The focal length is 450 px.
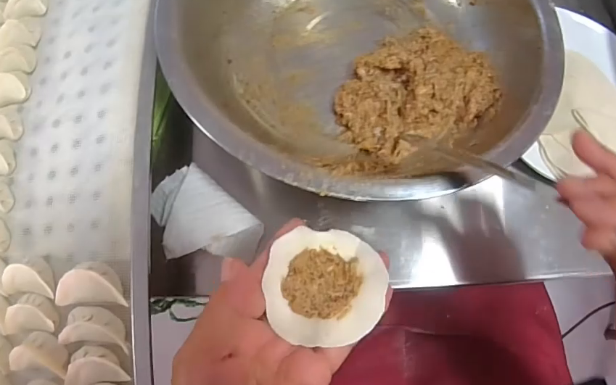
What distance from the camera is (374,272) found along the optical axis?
0.250 metres

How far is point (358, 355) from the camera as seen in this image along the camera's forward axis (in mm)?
386

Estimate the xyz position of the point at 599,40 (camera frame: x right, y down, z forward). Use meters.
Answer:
(0.294, -0.163, 0.363)

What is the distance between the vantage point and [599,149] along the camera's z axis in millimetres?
197

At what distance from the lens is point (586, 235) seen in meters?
0.178

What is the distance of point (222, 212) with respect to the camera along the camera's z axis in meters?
0.315

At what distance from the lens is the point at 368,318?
233 millimetres

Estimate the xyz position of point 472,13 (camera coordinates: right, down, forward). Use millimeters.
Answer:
(145, -161, 353)

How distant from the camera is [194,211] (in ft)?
1.012

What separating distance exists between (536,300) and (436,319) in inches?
4.54

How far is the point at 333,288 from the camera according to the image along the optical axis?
0.247 metres

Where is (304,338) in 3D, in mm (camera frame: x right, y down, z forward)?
(-2, 80, 236)

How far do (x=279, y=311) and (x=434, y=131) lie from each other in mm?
188

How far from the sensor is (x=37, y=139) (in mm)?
345
